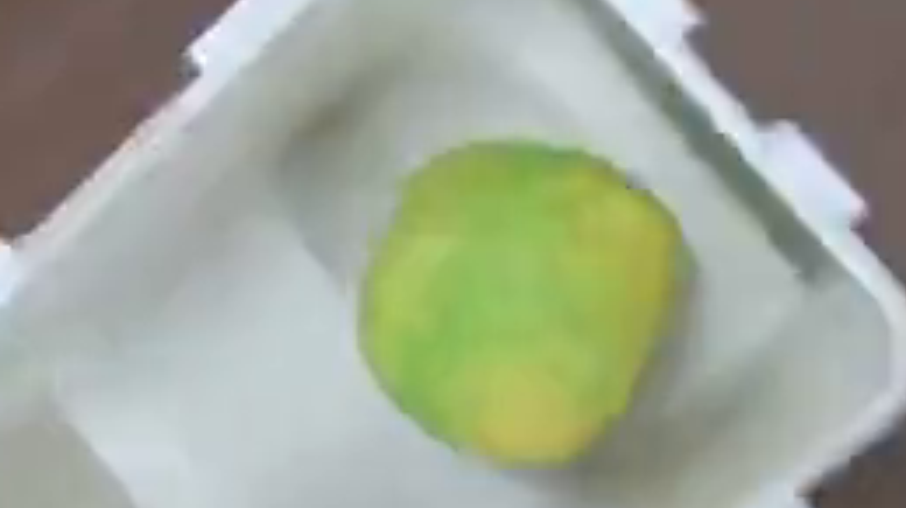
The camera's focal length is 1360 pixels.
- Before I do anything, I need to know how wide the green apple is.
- 76mm
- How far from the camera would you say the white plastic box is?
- About 292mm from the camera.
